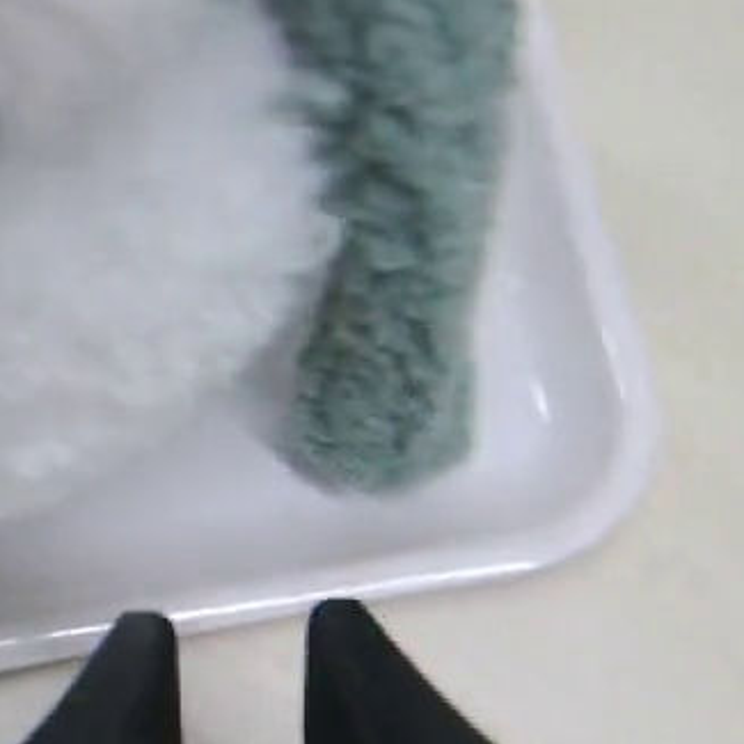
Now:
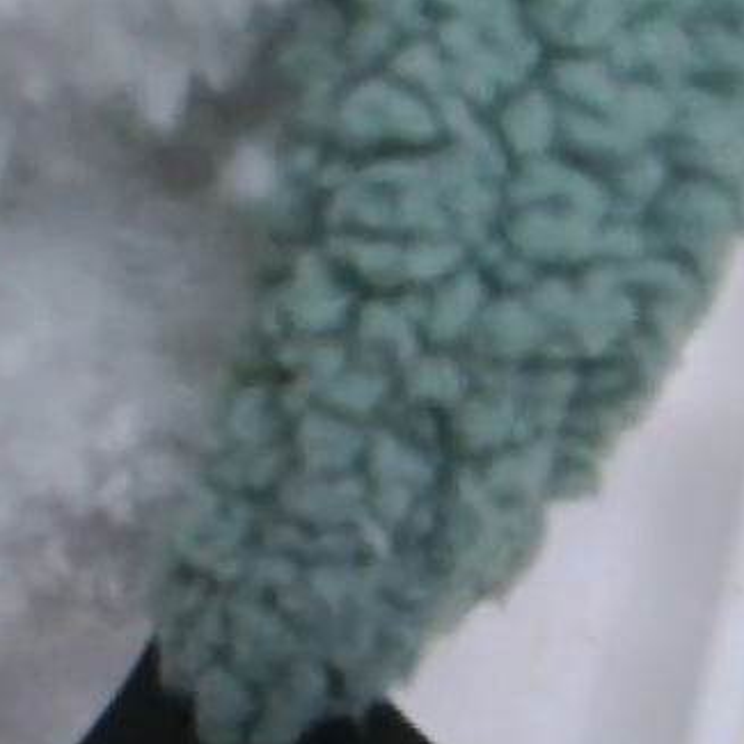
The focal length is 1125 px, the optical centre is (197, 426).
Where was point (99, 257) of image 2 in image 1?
out of view
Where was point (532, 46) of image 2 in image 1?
out of view
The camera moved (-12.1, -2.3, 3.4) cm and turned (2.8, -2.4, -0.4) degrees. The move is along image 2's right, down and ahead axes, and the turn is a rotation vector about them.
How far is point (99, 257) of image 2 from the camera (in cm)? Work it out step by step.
Same point in image 1: out of view, so can't triangulate
Depth: about 9.0 cm
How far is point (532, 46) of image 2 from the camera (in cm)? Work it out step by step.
Same point in image 1: out of view, so can't triangulate
Depth: about 7.2 cm
